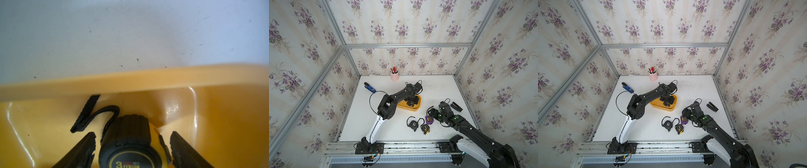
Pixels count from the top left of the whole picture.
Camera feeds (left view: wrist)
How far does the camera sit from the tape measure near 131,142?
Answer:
~0.07 m.
